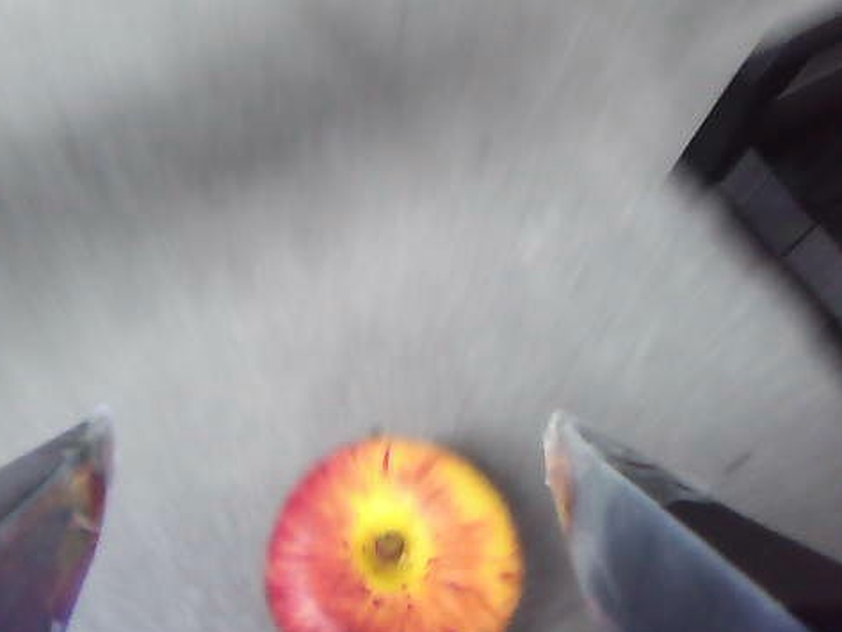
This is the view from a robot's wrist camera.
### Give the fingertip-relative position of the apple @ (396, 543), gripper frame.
Right by 1.5 centimetres, down by 6.3 centimetres and forward by 5.1 centimetres.

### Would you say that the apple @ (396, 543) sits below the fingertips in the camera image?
Yes.

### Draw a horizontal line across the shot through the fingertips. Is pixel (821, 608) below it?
Yes.

